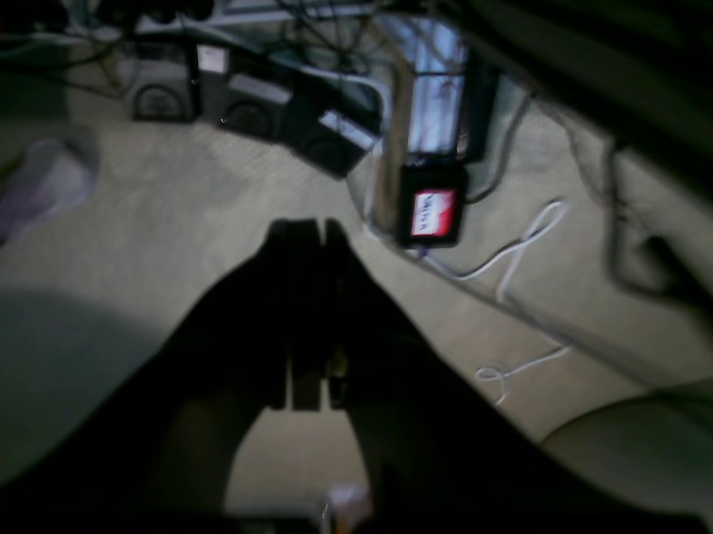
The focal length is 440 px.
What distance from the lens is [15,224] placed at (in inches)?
23.79

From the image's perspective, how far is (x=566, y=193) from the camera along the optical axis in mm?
779

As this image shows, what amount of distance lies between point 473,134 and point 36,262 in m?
0.781

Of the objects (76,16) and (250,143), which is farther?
(250,143)

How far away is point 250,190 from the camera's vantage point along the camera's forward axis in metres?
0.718

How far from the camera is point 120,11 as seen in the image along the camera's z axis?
45.0cm

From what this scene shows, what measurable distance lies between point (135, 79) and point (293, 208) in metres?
0.304

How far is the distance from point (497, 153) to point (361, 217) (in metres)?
0.235

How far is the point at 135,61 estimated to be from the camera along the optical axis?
0.563 meters

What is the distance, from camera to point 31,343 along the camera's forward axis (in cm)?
87.2

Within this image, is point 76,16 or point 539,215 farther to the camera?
point 539,215

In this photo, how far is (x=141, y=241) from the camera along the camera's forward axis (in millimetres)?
755

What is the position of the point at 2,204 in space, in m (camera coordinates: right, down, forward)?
(-0.519, -0.093, 0.588)

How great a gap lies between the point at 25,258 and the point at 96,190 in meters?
0.222

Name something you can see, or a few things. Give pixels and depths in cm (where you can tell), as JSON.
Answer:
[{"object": "looping white cable", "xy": [516, 254]}, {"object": "red-and-white name tag", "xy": [433, 213], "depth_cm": 69.9}]

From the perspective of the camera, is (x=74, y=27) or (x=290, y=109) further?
(x=290, y=109)

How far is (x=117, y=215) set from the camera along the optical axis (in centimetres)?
71.7

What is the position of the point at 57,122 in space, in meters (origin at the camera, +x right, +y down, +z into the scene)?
(-0.449, -0.218, 0.615)
